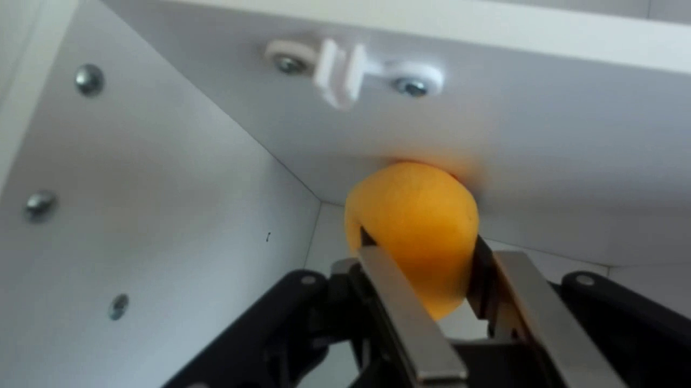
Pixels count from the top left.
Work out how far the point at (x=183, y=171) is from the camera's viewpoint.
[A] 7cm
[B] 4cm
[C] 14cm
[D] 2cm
C
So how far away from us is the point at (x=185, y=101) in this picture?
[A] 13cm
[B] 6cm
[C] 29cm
A
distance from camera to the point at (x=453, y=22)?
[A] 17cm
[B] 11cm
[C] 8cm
C
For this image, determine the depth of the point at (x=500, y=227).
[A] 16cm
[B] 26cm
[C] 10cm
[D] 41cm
B
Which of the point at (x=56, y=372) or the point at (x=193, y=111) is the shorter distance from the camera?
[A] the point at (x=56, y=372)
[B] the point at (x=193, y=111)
A
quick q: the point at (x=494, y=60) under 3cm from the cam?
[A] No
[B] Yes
A
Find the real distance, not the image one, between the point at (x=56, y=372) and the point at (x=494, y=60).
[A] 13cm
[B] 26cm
A
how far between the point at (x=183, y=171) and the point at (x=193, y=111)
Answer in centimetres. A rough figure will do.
2cm
